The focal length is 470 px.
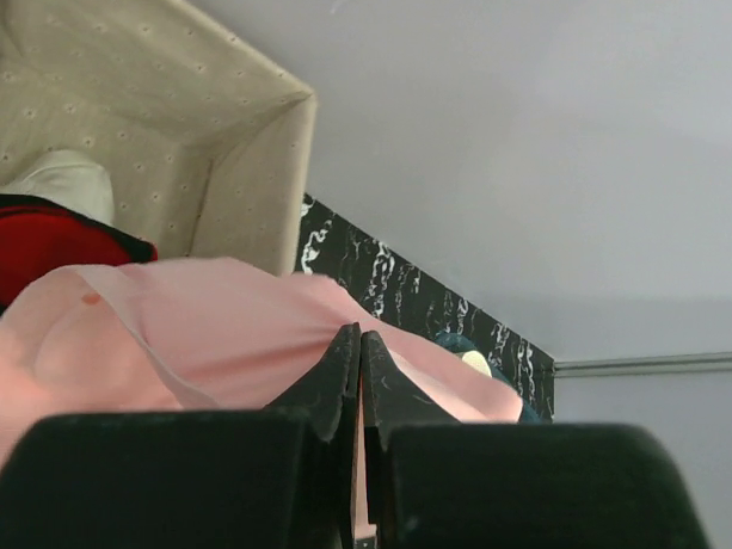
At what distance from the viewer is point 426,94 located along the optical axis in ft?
1.439

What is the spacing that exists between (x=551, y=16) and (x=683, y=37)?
0.100 m

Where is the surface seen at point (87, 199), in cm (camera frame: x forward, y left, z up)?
(39.5, 23.7, 6.4)

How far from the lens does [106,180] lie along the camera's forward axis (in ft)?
1.401

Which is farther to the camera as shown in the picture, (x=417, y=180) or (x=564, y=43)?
(x=417, y=180)

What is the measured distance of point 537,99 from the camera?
1.376ft

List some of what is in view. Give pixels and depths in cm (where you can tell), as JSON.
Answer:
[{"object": "bra", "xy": [201, 331]}, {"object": "white cloth", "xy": [63, 182], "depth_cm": 37.8}]

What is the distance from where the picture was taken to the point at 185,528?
0.097ft

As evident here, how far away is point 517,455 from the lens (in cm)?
3.3

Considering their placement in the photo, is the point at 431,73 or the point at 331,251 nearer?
the point at 431,73

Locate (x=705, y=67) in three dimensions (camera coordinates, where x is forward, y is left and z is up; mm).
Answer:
(361, -267, 163)

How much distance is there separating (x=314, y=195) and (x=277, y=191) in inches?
9.67

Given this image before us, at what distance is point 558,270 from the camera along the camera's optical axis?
70.5 centimetres

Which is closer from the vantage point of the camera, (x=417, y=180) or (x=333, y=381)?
(x=333, y=381)

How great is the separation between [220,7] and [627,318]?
31.06 inches

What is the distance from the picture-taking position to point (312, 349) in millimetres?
155

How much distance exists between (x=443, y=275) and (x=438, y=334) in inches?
3.97

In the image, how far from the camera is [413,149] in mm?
514
